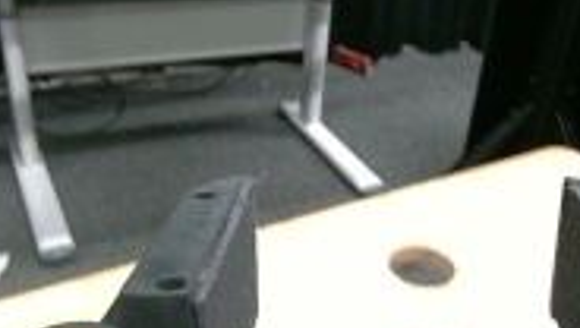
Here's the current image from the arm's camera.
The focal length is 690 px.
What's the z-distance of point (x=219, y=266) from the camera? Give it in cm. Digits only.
7.9
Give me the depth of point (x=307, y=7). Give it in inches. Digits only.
72.2
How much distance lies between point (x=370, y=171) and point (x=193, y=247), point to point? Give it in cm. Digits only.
170.1
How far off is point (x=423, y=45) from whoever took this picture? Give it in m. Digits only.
2.554
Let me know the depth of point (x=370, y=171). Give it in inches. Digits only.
69.6
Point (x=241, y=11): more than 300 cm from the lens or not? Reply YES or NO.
NO
